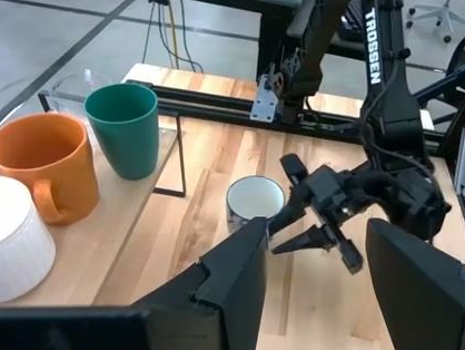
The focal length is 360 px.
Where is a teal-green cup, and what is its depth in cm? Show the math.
Location: (120, 105)
Endpoints: (120, 83), (124, 177)
Size in the image = sqrt((124 - 120)**2 + (177 - 83)**2) = 94 px
True size ~ 11.5 cm
Depth = focal length * true size / size in the image = 360 * 11.5 / 94 = 44.0 cm
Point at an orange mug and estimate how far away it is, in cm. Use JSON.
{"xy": [39, 149], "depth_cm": 39.3}
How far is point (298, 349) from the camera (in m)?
0.481
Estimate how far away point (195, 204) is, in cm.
63.2
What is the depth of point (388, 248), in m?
0.087
